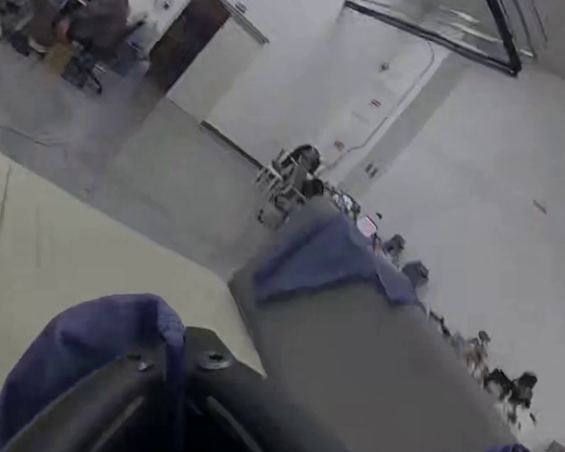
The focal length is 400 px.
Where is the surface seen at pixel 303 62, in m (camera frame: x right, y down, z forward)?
(0.516, -3.215, 7.687)

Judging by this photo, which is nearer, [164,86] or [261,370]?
[261,370]

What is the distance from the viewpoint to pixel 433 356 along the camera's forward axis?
1.02 meters

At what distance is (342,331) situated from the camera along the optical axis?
1.21 meters

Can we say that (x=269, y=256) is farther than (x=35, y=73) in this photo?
No

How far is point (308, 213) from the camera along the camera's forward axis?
150.6 centimetres

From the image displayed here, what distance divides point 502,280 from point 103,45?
21.451 ft

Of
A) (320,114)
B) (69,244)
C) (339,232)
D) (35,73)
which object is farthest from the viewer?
(320,114)

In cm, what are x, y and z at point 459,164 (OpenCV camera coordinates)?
(340.2, -102.0, 733.1)

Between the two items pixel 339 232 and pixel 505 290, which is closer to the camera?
pixel 339 232

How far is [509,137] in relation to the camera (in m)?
6.81

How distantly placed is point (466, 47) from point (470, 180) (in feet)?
8.64

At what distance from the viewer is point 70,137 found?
8.839ft

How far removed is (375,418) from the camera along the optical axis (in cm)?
102.2

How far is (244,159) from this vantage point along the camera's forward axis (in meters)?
8.32

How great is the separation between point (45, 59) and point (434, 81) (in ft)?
23.66

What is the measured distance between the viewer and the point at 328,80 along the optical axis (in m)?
8.19

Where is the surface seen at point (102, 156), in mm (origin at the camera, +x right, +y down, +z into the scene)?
(-1402, -527, 2907)

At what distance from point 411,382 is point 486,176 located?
22.614 feet

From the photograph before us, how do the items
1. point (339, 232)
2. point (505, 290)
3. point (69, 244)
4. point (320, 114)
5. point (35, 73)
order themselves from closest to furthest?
point (69, 244) < point (339, 232) < point (35, 73) < point (505, 290) < point (320, 114)

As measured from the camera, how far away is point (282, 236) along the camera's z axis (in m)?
1.52

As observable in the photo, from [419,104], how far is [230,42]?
400.6 centimetres

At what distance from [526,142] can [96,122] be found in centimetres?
698.0
